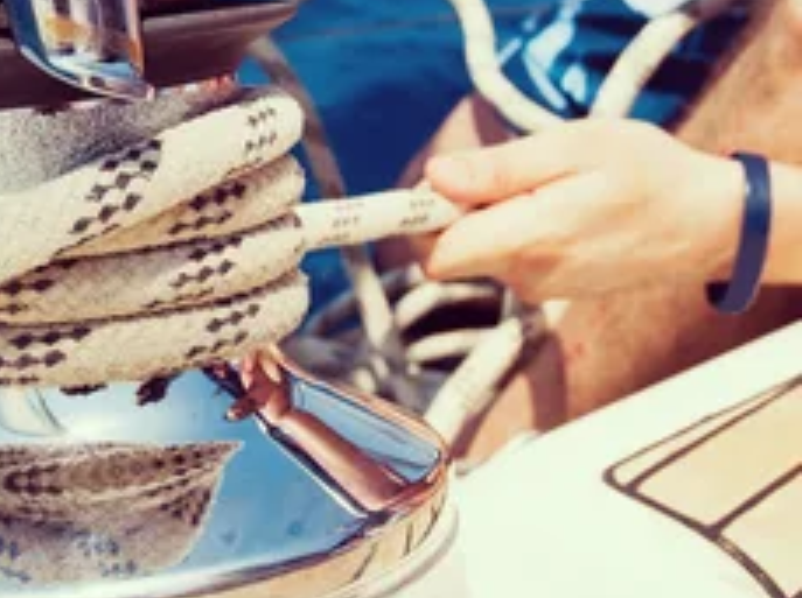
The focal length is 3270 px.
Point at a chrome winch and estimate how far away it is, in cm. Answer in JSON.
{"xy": [113, 508], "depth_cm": 96.2}
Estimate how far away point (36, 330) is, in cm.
96.7
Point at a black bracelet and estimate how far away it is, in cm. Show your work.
Pixel: (747, 236)
Edges: (737, 309), (761, 159)
Apparent size = √((761 - 737)² + (309 - 159)²) = 152 px
Physical size ≈ 6.2 cm
Depth = focal length · physical size / apparent size = 3270 · 6.2 / 152 = 133.4 cm
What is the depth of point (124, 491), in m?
0.97
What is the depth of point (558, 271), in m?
1.26
